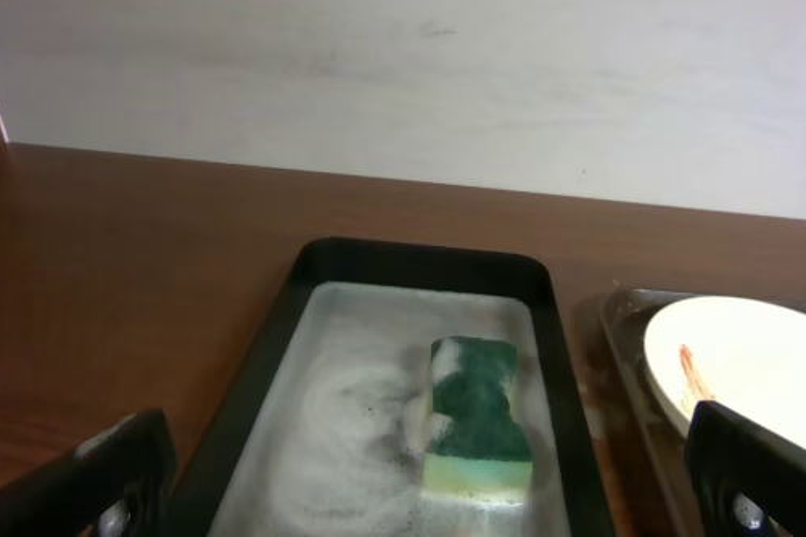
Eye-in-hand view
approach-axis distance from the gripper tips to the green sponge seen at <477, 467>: 11.2 centimeters
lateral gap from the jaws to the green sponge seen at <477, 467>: right by 2.2 centimeters
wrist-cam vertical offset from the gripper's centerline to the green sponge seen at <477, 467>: down by 13.6 centimeters
